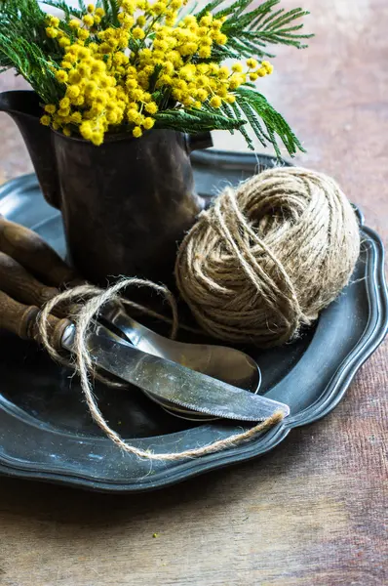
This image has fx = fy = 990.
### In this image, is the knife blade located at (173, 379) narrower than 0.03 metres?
Yes.

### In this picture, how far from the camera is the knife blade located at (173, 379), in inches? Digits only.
17.3

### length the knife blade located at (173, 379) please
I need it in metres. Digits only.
0.105

